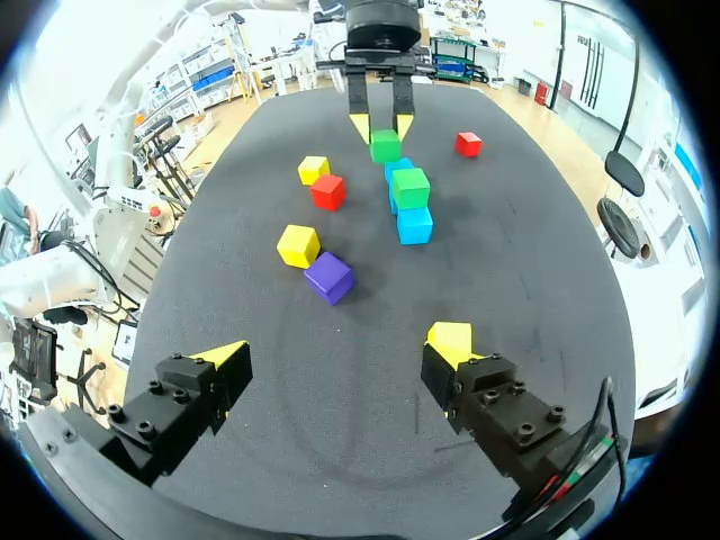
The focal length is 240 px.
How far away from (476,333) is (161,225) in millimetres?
2212

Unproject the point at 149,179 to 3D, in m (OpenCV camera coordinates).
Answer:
(-2.054, -0.866, 1.761)

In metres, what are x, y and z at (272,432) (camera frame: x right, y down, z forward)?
(-0.061, 0.145, 0.157)

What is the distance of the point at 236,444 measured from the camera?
14.9 centimetres

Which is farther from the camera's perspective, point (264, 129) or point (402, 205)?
point (264, 129)

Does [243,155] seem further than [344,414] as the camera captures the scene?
Yes

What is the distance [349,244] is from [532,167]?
1.180ft

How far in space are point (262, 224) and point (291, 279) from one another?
0.310 ft

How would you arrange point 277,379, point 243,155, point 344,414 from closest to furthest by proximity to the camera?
point 344,414
point 277,379
point 243,155

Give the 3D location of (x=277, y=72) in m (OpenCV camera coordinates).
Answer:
(-0.766, -2.168, 2.004)

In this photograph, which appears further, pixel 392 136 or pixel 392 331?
pixel 392 136

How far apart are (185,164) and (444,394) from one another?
9.843ft

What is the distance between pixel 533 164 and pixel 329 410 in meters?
0.476

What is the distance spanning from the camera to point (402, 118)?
0.222 meters

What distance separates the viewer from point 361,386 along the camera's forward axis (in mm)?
174

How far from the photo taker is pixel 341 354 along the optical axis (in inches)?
7.49

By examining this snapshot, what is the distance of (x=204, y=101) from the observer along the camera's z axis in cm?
317.4

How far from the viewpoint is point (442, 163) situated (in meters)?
0.310

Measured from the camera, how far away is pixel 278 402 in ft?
0.564

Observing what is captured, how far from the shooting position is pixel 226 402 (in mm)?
72

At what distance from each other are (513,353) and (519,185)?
0.252 meters

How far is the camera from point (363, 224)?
10.36 inches

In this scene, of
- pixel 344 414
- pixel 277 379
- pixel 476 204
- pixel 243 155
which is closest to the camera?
pixel 344 414
